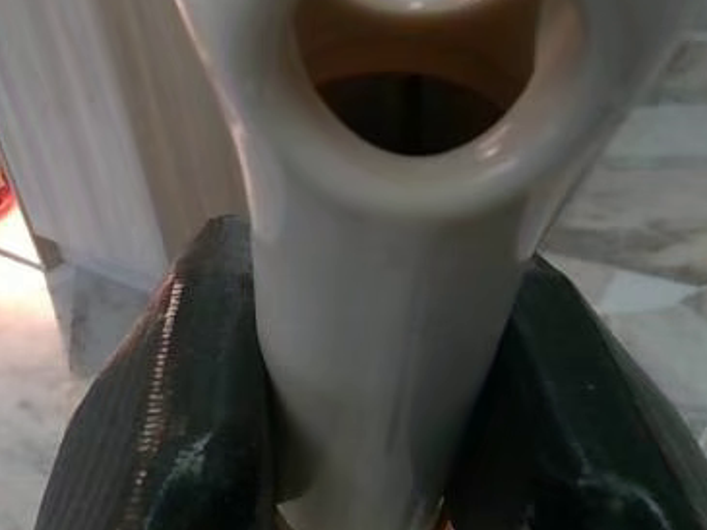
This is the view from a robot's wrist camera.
Query: Which sits closer to the camera, the point at (134, 58) or the point at (392, 414), in this frame?
Result: The point at (392, 414), I think.
Query: How far away from the viewer does the point at (454, 26) sit? In cm, please.
Result: Looks like 6.4 cm.
Query: What's the z-distance of the point at (367, 418) from the camera? In cm, please.
Result: Approximately 6.9 cm.
Query: Depth estimate for the point at (500, 291), please. In cm, please.
Result: Maybe 6.3 cm.
Query: Could you estimate how far the point at (167, 296) is from the camera? In cm, please.
Result: The camera is 7.3 cm from the point at (167, 296).
